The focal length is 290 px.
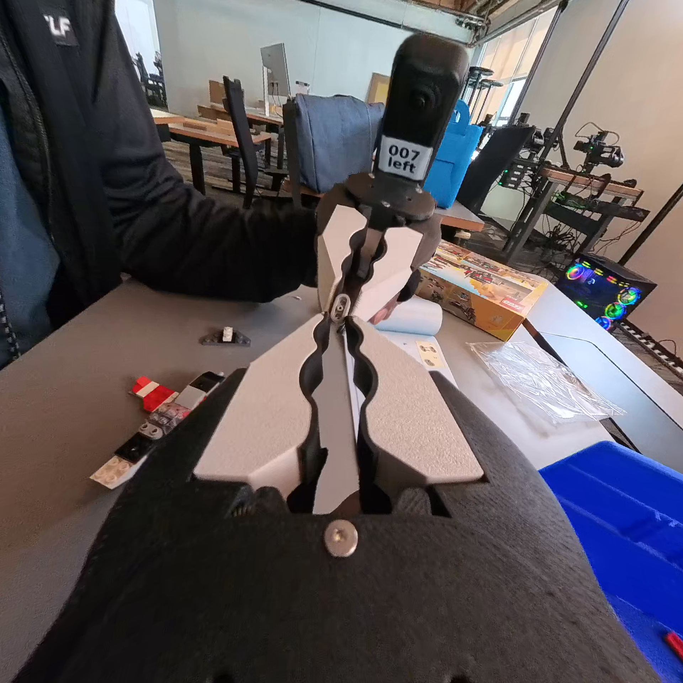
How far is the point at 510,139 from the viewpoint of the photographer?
122.1 centimetres

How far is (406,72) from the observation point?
6.79 inches

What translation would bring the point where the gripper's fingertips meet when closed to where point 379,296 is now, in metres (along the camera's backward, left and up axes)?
(-0.019, -0.024, 0.012)

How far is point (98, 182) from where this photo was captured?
0.271 metres

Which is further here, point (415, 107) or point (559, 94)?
point (559, 94)

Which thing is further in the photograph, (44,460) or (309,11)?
(309,11)

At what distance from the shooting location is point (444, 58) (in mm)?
164

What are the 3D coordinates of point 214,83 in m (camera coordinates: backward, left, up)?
(-4.916, 2.176, 4.422)

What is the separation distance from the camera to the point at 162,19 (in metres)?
4.513

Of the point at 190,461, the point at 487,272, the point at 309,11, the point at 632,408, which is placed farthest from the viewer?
the point at 309,11

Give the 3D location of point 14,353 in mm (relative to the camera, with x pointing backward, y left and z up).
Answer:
(-247, 282, -10)

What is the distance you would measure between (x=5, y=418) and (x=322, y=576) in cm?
28.9

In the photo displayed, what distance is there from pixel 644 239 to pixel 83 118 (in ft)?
10.480

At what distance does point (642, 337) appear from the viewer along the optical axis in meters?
2.271

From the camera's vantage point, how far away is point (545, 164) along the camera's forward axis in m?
2.177

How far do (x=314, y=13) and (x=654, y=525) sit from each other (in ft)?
24.028

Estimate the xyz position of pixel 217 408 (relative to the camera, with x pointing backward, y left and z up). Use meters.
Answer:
(-0.080, 0.035, -0.019)

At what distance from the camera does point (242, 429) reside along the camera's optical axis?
0.243ft

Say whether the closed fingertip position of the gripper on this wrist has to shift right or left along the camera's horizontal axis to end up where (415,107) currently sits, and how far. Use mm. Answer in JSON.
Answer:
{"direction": "right", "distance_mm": 50}

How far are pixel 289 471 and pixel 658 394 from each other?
1.794ft

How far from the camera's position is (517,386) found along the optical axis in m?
0.336

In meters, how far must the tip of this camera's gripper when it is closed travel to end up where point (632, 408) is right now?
0.425

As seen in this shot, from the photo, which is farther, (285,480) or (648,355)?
(648,355)

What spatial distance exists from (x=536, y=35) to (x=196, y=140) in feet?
18.009

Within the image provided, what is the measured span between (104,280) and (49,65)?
0.188 meters

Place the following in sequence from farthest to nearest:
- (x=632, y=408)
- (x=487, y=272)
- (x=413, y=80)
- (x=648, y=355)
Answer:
(x=648, y=355) > (x=487, y=272) > (x=632, y=408) > (x=413, y=80)

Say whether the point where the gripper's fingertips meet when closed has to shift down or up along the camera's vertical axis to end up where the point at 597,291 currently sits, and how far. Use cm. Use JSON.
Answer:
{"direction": "up", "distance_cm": 35.3}
